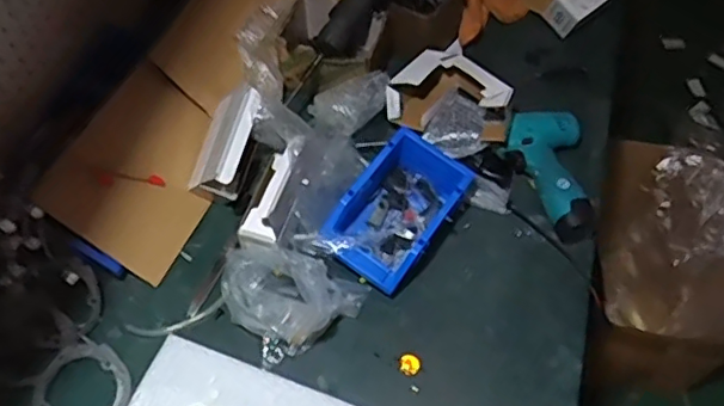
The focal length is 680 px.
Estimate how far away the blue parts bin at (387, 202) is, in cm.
86.3
